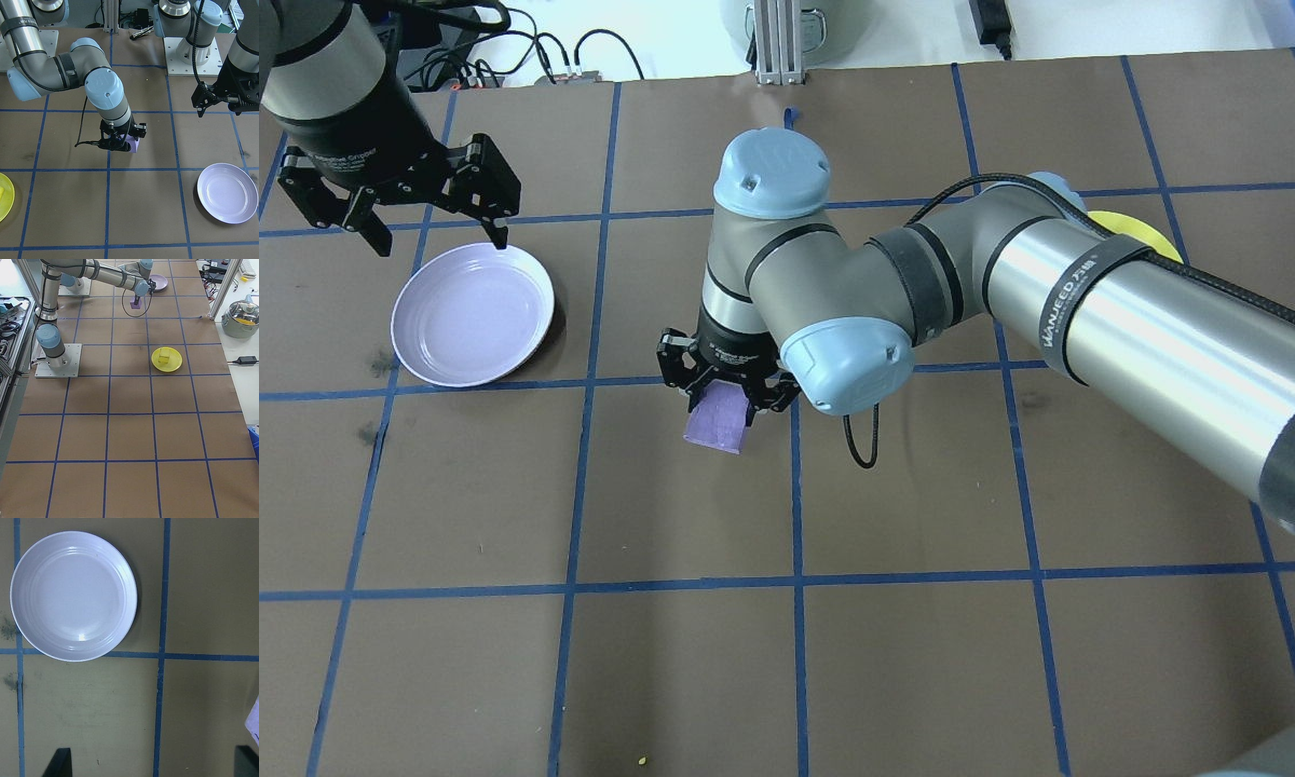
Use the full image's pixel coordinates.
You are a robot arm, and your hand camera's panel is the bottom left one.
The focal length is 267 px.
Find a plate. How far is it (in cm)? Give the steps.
Pixel: (74, 596)
Edge pixels: (73, 531), (73, 661)
Apparent span = 661 - 531 = 130 px
True span ≈ 19.8 cm
Distance = focal length * true span / apparent span = 267 * 19.8 / 130 = 40.7 cm
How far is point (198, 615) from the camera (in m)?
0.43
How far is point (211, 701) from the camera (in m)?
0.45
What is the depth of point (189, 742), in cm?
45.9
